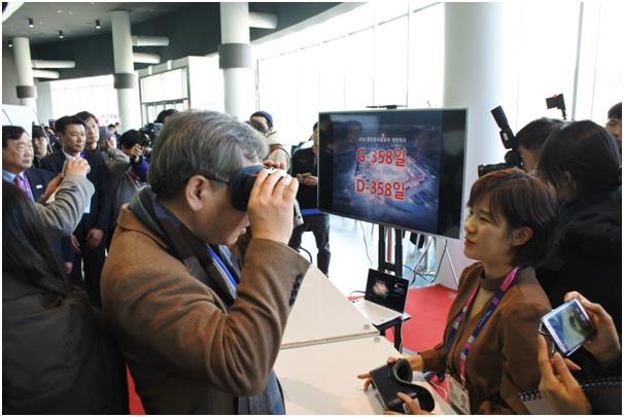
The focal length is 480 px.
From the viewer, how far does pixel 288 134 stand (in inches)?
424

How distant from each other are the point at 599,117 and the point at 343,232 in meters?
3.22

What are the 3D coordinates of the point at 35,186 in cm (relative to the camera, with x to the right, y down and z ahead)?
(-169, -13, 291)

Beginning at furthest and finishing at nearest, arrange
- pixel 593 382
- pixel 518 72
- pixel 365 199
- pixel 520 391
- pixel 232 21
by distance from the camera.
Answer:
1. pixel 232 21
2. pixel 518 72
3. pixel 365 199
4. pixel 520 391
5. pixel 593 382

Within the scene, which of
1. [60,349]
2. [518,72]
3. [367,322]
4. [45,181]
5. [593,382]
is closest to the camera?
[60,349]

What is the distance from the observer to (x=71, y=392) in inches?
29.3

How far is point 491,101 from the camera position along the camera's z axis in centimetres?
338

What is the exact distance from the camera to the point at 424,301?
3.64 meters

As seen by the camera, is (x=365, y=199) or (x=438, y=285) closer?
(x=365, y=199)

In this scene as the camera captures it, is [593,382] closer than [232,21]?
Yes

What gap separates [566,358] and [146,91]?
15256 millimetres

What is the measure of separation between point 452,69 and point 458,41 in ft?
0.64

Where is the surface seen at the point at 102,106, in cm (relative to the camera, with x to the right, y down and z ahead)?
(-841, -409, 1911)

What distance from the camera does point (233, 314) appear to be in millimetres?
754

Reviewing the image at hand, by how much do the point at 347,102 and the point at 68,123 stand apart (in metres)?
5.83

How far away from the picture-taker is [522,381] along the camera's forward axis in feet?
3.72

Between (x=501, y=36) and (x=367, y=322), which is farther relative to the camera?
(x=501, y=36)

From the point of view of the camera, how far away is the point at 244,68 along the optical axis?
877 cm

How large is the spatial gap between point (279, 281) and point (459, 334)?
2.63ft

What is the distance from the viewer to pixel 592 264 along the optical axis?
4.56 ft

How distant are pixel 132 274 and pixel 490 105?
3163 millimetres

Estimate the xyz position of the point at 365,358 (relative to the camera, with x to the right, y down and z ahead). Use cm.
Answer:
(16, 46, 147)

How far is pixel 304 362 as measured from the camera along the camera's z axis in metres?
1.45
